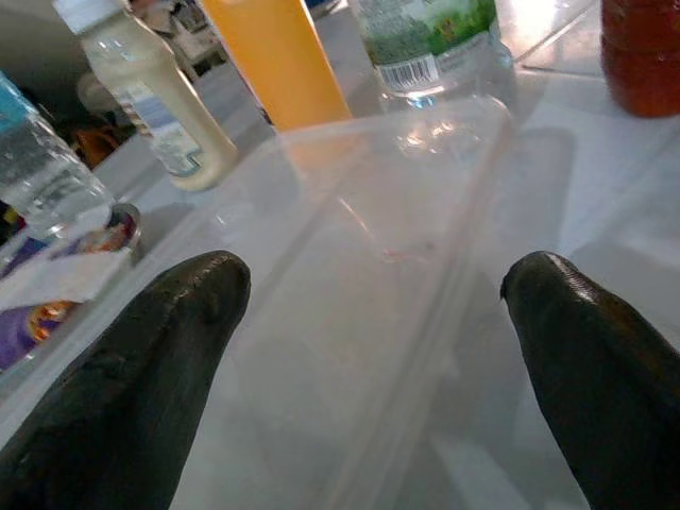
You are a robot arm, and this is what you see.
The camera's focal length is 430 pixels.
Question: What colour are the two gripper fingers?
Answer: The gripper fingers are black.

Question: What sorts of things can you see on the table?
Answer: Bottles, a clear plastic container, purple packaging

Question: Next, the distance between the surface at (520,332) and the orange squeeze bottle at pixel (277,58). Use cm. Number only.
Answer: 18.9

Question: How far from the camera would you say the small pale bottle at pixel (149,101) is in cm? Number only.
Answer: 27.0

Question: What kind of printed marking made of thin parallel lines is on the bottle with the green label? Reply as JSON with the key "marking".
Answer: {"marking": "barcode"}

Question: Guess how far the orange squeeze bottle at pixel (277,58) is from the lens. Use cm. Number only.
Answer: 22.3

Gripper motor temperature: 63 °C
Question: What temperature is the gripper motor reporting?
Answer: 63 °C

